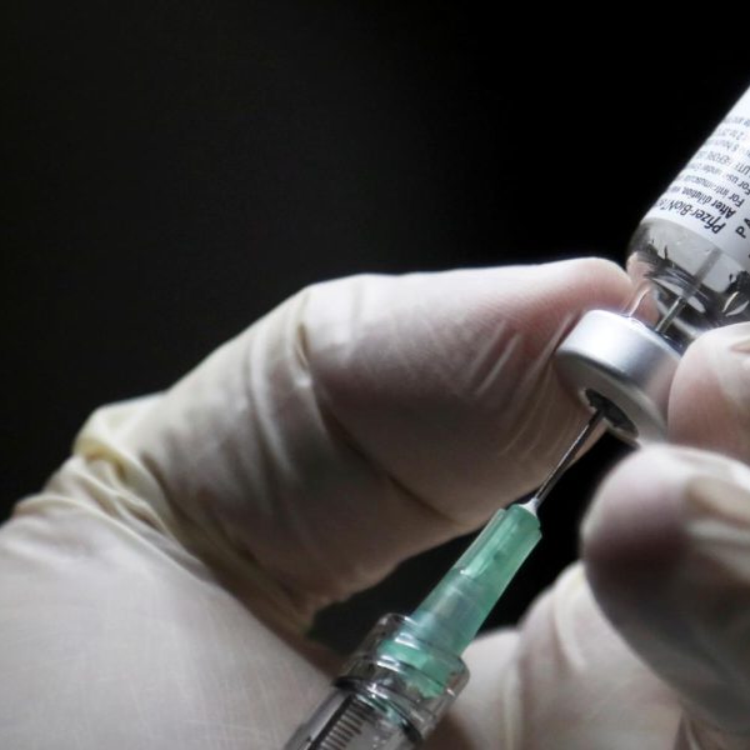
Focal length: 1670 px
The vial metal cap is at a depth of 0.138 m.
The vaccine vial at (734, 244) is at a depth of 0.138 m.
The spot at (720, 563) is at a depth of 0.123 m.
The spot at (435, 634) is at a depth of 0.137 m.
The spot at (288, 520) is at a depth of 0.169 m.
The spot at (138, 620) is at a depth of 0.161 m.
